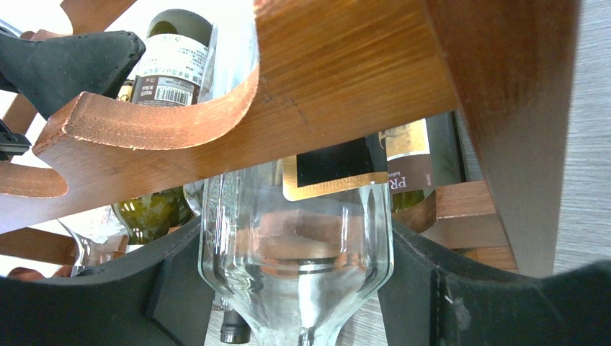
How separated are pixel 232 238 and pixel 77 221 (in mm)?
272

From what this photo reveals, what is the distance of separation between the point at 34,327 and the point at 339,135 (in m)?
0.065

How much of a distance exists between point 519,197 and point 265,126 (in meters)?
0.067

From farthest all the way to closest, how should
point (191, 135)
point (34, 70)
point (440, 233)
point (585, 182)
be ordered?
point (585, 182), point (34, 70), point (440, 233), point (191, 135)

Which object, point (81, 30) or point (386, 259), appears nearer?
point (386, 259)

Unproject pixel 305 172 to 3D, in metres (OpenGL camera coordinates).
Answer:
(0.001, 0.001, -0.101)

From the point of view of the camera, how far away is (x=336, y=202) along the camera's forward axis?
0.099 meters

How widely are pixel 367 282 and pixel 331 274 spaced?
0.012m

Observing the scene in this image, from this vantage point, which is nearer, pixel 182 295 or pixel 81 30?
pixel 182 295

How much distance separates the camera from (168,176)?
0.328ft

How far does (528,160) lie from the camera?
6.3 centimetres

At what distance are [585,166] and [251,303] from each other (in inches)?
10.27

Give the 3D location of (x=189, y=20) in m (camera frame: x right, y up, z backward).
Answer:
(-0.106, 0.148, -0.293)

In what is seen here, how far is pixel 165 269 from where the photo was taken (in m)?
0.085

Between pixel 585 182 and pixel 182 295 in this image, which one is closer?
pixel 182 295

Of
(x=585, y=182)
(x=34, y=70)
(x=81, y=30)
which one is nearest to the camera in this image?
(x=34, y=70)

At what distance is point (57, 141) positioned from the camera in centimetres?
8.7

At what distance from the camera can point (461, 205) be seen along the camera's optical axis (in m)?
0.124

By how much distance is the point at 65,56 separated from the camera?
18.1 centimetres

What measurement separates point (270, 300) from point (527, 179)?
80 mm

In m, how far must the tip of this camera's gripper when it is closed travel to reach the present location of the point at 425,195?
0.107

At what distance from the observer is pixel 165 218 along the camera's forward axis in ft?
0.803

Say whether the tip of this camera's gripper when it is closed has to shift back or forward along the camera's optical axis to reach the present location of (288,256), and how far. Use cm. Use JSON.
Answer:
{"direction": "back", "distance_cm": 5.3}

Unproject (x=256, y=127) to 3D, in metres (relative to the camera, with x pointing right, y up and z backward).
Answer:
(-0.010, 0.012, -0.073)

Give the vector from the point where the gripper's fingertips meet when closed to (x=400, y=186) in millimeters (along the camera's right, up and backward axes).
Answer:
(72, 11, -67)

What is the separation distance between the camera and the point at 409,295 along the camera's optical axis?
0.095 metres

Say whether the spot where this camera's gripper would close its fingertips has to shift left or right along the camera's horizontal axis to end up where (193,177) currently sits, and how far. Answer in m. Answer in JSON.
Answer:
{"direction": "left", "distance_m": 0.031}
